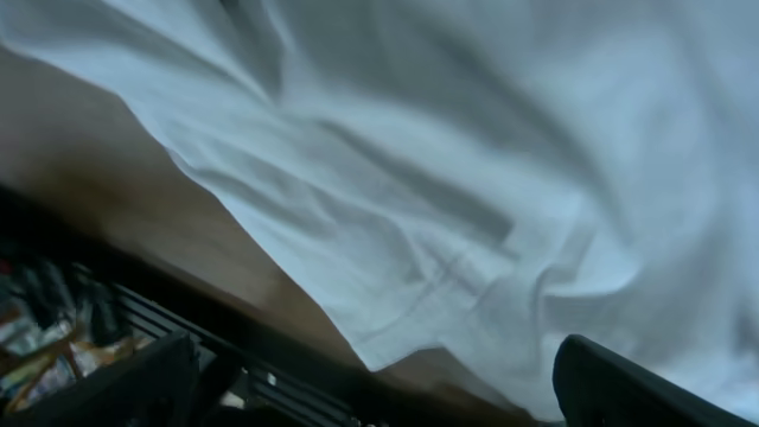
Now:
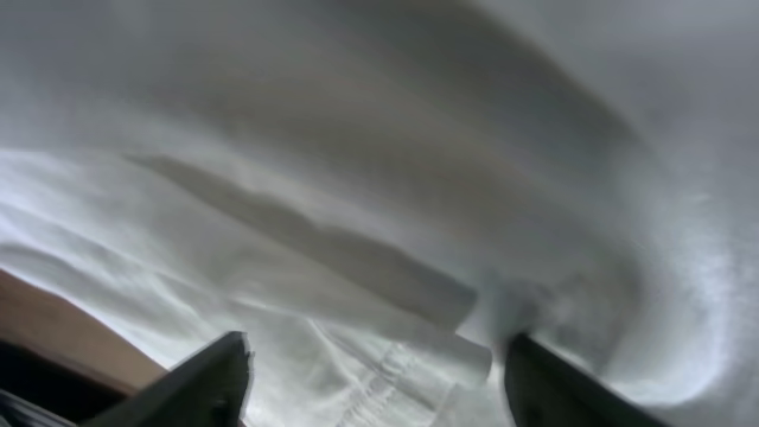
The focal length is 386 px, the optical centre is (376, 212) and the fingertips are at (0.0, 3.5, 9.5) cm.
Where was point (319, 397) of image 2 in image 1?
[405, 286]
